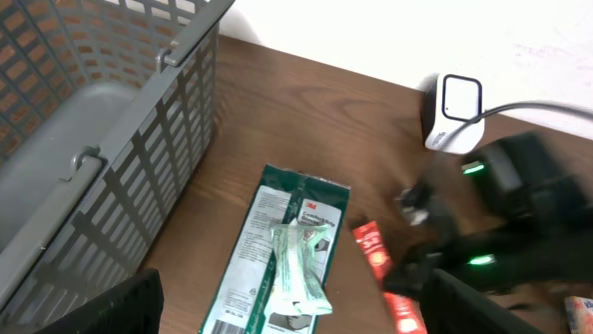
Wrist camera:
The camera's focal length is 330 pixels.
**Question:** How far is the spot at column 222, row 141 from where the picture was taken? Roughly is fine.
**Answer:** 21 inches

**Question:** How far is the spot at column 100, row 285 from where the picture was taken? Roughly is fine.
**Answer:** 11 inches

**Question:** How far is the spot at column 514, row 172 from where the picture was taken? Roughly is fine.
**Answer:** 10 inches

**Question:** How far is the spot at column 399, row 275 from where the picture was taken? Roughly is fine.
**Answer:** 15 inches

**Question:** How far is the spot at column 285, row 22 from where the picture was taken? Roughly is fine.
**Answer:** 24 inches

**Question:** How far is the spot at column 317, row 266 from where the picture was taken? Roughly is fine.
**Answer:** 18 inches

